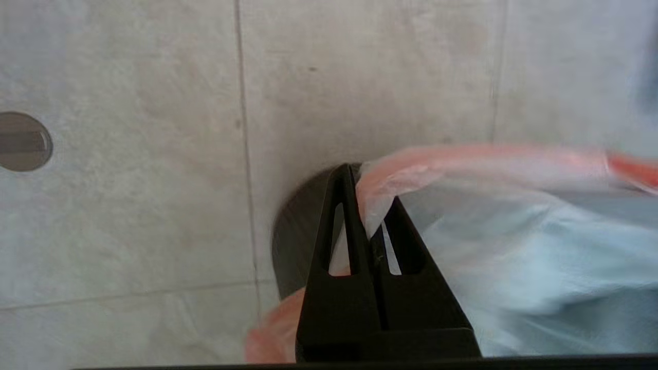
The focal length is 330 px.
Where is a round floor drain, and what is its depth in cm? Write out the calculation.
Position in the image: (23, 141)
Endpoints: (26, 114), (26, 171)
Size in pixels = 171 - 114 = 57 px
Physical size: about 5.9 cm
Depth = focal length * physical size / size in pixels = 330 * 5.9 / 57 = 34.2 cm
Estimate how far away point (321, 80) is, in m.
0.375
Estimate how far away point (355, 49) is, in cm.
37.3
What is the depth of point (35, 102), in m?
0.335
